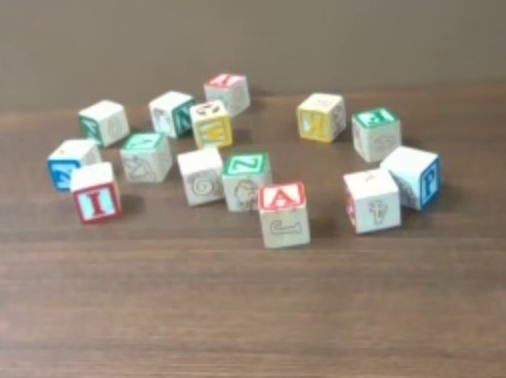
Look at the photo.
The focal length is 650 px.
Q1. If the plain whitish cube at pixel (373, 211) is going to bump into the green-faced cube at pixel (249, 175) by moving sideways, it has to move which way in the picture, left or right?
A1. left

Q2. If the green-faced cube at pixel (249, 175) were nudged slightly to the left in the image, would the gap between it and the stray cube at pixel (413, 165) in the photo shrink?
A2. no

